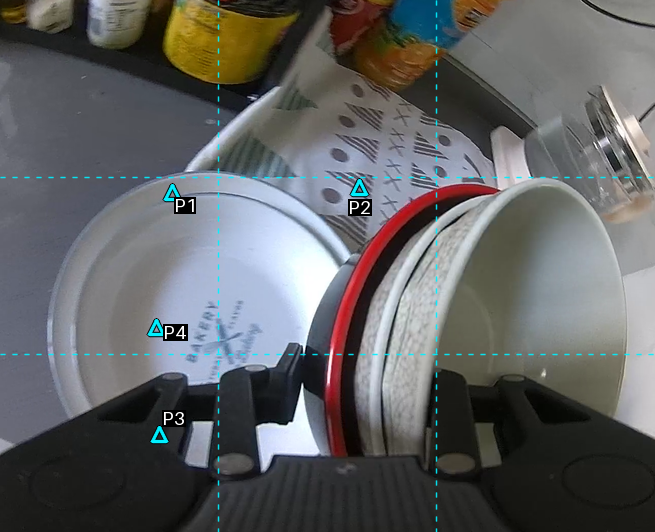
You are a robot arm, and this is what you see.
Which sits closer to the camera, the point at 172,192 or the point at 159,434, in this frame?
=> Should be the point at 159,434.
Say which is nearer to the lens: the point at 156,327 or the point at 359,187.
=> The point at 156,327 is closest.
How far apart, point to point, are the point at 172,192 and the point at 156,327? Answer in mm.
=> ~82 millimetres
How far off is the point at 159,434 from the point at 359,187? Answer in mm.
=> I'd say 297 millimetres.
